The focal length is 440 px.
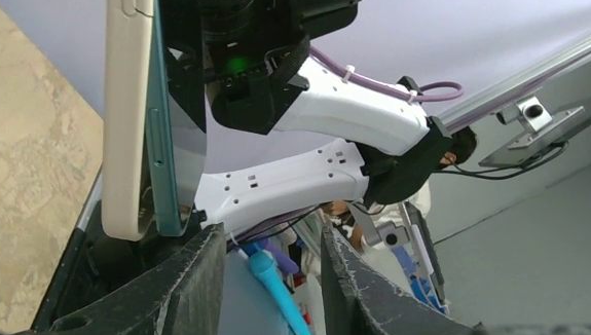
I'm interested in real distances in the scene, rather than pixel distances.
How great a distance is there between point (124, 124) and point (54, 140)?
512 millimetres

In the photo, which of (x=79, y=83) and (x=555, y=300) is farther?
(x=555, y=300)

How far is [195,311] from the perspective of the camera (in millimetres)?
102

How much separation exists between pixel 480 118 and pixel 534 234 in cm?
267.8

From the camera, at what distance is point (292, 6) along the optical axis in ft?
0.916

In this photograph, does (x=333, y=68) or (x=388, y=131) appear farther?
(x=388, y=131)

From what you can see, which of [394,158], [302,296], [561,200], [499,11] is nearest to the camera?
[394,158]

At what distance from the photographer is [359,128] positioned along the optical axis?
16.49 inches

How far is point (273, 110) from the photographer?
34.4 cm

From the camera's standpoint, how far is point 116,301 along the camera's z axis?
8.6 centimetres

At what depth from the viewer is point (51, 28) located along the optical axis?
0.637 metres

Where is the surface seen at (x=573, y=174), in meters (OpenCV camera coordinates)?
(2.038, 0.049, 3.218)

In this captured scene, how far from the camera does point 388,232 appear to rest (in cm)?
90.5

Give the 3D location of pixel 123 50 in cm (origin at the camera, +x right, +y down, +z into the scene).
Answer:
(-4.7, -3.2, 12.0)

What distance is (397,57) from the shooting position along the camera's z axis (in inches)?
29.19

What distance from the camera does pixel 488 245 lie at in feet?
10.303

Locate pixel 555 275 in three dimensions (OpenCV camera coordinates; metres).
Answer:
(1.651, 0.689, 2.788)

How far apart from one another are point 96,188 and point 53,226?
0.359 ft

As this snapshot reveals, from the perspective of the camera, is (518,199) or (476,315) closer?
(476,315)

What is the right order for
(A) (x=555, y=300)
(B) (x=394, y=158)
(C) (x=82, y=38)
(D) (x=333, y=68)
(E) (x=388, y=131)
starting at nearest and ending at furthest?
(D) (x=333, y=68) → (E) (x=388, y=131) → (B) (x=394, y=158) → (C) (x=82, y=38) → (A) (x=555, y=300)

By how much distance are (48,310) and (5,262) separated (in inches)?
2.45

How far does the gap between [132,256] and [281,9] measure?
0.335 m

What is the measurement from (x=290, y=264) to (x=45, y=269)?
743 mm
